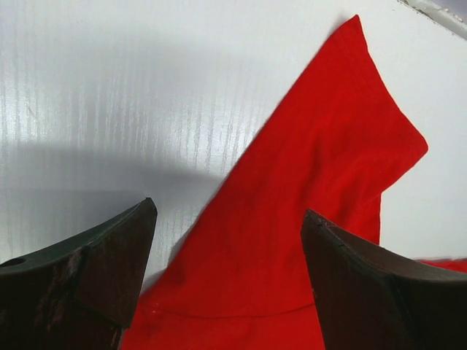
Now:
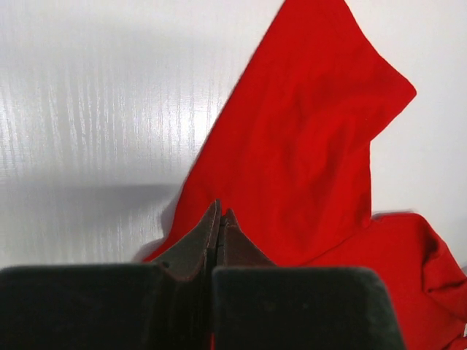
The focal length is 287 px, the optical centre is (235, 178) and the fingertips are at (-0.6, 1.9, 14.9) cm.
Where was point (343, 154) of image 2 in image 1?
[354, 203]
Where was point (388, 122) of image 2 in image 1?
[400, 176]
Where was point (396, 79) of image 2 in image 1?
[412, 135]
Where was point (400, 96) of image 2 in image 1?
[414, 152]
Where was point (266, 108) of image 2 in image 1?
[287, 152]
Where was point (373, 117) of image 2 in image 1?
[387, 170]
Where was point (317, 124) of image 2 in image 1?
[332, 172]
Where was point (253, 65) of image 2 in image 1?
[280, 112]
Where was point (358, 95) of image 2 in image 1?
[374, 148]
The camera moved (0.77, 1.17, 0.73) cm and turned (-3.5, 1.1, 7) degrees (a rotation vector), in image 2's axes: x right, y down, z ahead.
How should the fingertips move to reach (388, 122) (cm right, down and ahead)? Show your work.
Match in image 1: (400, 176)
Lens distortion: small
Corrected for the turn = (400, 176) rotated by (3.5, -1.1, -7) degrees = (391, 139)
Parallax in y = 139 - 122 = 17 px
Pixels from centre = 139 - 178 = -39 px
Depth = (focal length · move down - pixels from centre · move ahead) / parallax = (287 · 1.17 - (-39) · 0.73) / 17 = (335.79 - (-28.47)) / 17 = 364.26 / 17 = 21.4 cm
Right of the camera ≈ 11.6 cm
Down from the camera ≈ -4.2 cm
Offset = (right, down, depth) - fingertips = (11.6, -4.2, 21.4) - (-0.6, 1.9, 14.9) = (12.2, -6.1, 6.5) cm
Between the fingers? no
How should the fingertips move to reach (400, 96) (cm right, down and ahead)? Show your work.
Match in image 1: (414, 152)
Lens distortion: small
Corrected for the turn = (414, 152) rotated by (3.5, -1.1, -7) degrees = (403, 113)
Parallax in y = 113 - 96 = 17 px
Pixels from centre = 113 - 178 = -65 px
Depth = (focal length · move down - pixels from centre · move ahead) / parallax = (287 · 1.17 - (-65) · 0.73) / 17 = (335.79 - (-47.45)) / 17 = 383.24 / 17 = 22.5 cm
Right of the camera ≈ 13.2 cm
Down from the camera ≈ -6.5 cm
Offset = (right, down, depth) - fingertips = (13.2, -6.5, 22.5) - (-0.6, 1.9, 14.9) = (13.8, -8.4, 7.6) cm
Between the fingers? no
